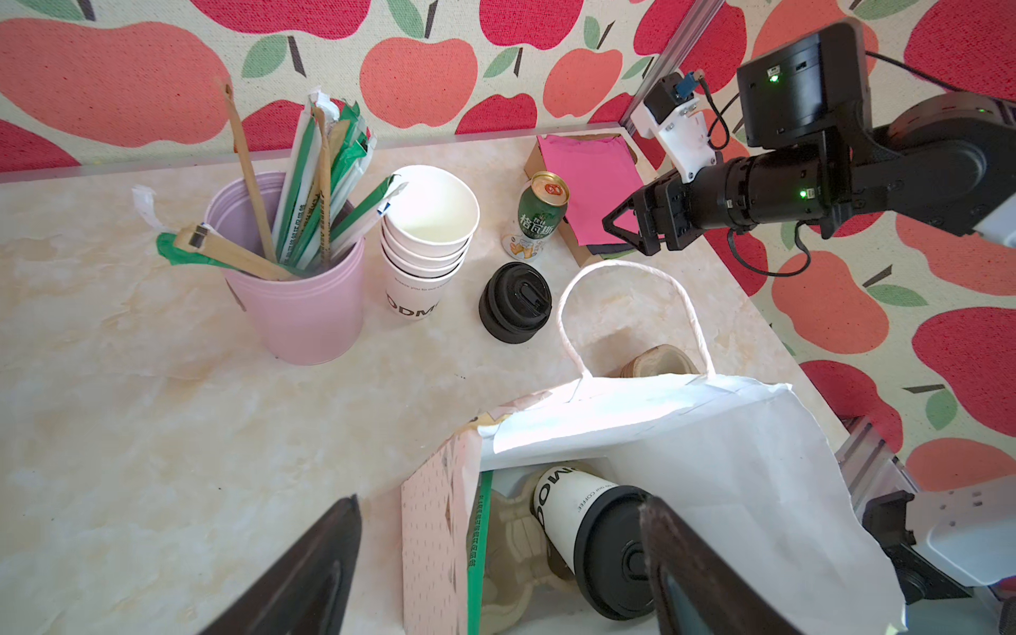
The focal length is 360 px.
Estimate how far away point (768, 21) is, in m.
0.609
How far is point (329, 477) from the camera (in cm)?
34.5
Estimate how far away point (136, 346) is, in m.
0.340
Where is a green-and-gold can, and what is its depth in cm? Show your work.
Pixel: (545, 197)
Edges: (518, 209), (557, 226)
Span in pixels = √((557 - 518)² + (226 - 209)²) = 43 px
Physical span ≈ 5.6 cm
Distance = focal length × physical span / span in pixels = 360 × 5.6 / 43 = 46.9 cm
